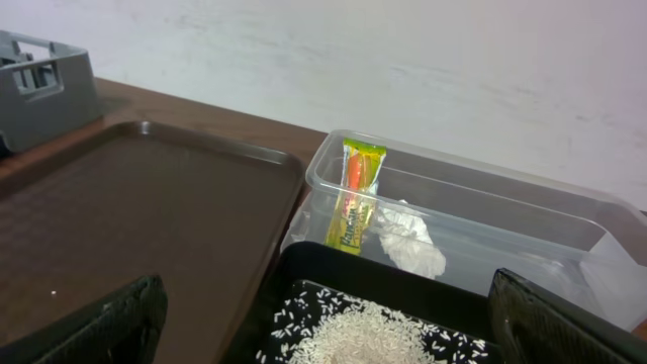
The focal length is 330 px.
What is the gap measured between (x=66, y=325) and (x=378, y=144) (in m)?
0.342

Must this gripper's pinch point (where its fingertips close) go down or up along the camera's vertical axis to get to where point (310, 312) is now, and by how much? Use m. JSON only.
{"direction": "down", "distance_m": 0.077}

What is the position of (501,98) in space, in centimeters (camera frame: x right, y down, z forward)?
(29.0, -13.1, 52.0)

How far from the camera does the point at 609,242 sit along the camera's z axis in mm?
339

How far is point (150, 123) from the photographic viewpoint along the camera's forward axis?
0.504 metres

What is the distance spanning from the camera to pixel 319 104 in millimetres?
594

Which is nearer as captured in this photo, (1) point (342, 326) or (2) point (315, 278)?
(1) point (342, 326)

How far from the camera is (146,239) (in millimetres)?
321

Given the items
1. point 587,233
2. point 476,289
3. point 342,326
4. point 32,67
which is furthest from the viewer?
point 32,67

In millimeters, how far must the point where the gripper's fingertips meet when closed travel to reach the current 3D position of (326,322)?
195

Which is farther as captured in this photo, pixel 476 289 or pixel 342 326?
pixel 476 289

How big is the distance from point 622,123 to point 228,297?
61.2 cm

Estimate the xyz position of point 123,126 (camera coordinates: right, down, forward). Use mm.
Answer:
(-295, -80, 488)

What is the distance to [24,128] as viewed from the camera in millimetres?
410

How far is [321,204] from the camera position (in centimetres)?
31.6

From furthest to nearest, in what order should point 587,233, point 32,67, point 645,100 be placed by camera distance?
point 645,100 → point 32,67 → point 587,233

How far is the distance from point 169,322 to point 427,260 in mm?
238

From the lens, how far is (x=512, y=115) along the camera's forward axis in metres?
0.529

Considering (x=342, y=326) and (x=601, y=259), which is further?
(x=601, y=259)

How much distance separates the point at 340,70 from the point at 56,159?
16.70 inches

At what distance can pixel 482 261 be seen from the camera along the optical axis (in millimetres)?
339

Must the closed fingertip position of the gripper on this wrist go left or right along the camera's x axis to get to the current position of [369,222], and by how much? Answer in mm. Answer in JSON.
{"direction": "right", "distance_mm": 48}

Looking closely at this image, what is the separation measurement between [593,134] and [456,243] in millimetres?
373

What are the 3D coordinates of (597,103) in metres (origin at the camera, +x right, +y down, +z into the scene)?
(0.421, -0.117, 0.493)

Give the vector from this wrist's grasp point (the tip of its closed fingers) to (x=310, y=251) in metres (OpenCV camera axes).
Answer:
(-0.008, 0.028, 0.197)

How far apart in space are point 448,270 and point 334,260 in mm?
124

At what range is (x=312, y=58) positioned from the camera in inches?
22.04
